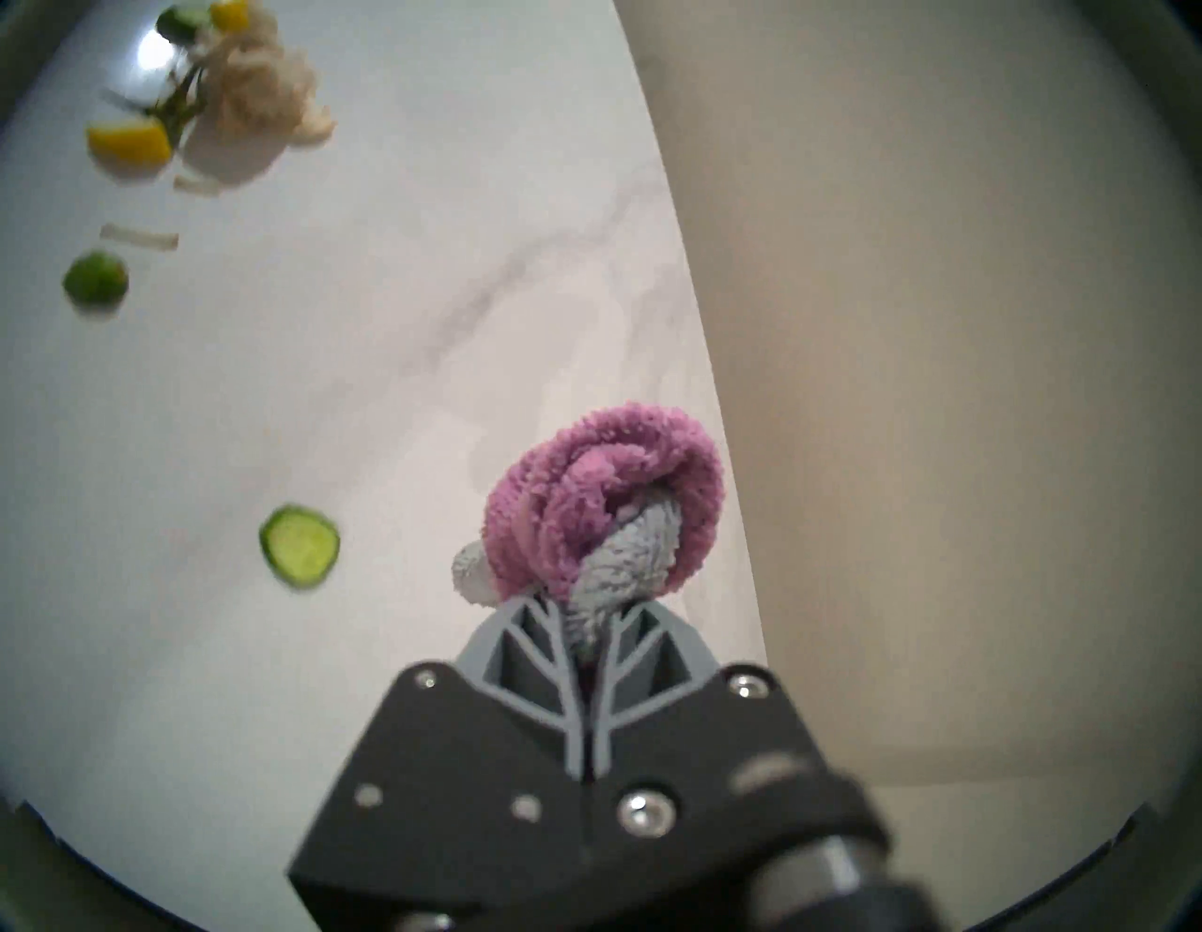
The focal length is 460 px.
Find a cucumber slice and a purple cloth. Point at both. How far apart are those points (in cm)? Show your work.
Cucumber slice: pixel (298, 539), depth ≈ 16.4 cm
Purple cloth: pixel (561, 500), depth ≈ 9.9 cm
Gap across the image ≈ 10.8 cm
Depth gap = 16.4 - 9.9 = 6.5 cm
Straight-line distance = sqrt(gap across the image^2 + depth gap^2) = sqrt(10.8^2 + 6.5^2) = 12.6 cm
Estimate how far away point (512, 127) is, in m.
0.34
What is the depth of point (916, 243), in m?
0.70
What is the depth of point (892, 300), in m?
0.74
